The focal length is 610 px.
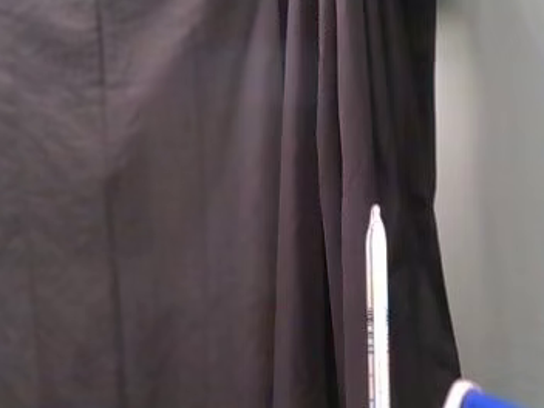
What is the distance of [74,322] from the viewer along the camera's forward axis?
1.257m

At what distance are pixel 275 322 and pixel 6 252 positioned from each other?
59.6 centimetres

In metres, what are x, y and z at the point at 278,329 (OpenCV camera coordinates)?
(0.013, 0.220, 1.053)

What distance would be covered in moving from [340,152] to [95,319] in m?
0.616

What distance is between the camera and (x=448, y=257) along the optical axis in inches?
52.68

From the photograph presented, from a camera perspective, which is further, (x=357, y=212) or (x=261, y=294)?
(x=261, y=294)

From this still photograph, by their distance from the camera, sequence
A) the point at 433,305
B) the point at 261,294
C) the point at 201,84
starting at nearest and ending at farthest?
the point at 433,305
the point at 261,294
the point at 201,84

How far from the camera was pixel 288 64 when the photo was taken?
113.9cm

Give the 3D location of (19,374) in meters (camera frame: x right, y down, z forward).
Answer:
(-0.503, 0.344, 1.259)

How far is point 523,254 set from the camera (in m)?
1.046

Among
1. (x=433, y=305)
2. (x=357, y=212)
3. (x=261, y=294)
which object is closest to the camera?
(x=357, y=212)

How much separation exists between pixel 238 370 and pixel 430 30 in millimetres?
744

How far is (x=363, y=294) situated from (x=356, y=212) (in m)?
0.129

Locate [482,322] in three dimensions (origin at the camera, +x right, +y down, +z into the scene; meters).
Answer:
(0.431, 0.242, 1.193)

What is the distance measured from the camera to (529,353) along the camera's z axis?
1029mm

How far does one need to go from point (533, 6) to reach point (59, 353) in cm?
110.0

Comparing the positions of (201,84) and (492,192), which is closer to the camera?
(492,192)

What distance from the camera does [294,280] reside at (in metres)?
1.046

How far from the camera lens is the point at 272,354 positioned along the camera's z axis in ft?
3.638

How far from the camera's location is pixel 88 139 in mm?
1295

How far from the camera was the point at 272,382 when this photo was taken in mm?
1059

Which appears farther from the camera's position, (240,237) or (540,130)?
(240,237)

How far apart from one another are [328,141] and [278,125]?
0.198 metres
